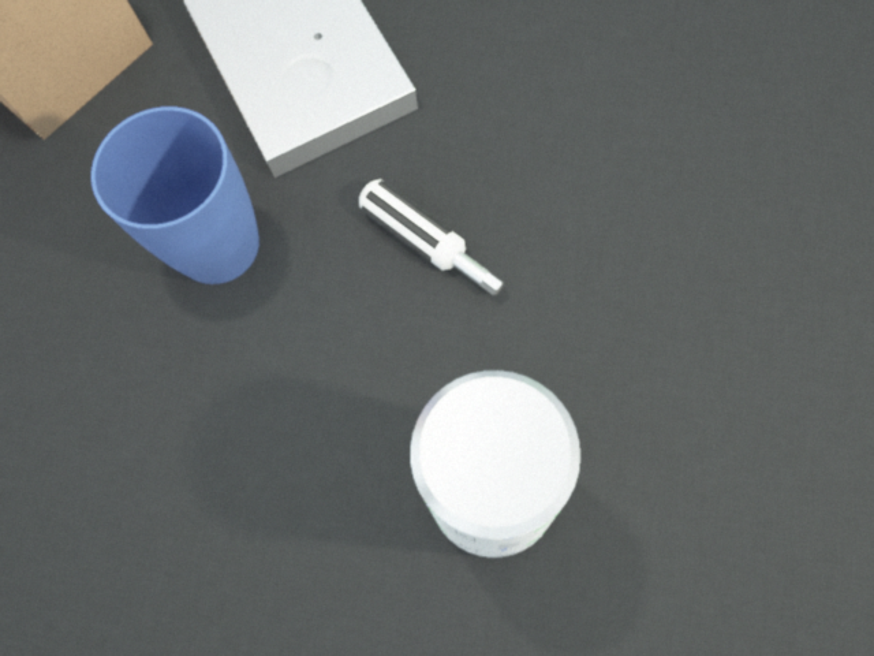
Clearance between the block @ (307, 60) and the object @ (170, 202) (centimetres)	2.6
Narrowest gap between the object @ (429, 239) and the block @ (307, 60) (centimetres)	4.1
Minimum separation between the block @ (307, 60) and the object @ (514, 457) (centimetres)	19.6
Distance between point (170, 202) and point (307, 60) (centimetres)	12.4
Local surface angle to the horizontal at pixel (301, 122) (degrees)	0
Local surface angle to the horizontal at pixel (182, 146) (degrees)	87
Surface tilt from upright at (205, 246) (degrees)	4
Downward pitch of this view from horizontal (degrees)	71
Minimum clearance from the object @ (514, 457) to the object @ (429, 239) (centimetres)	7.4
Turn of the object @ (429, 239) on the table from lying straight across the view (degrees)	40
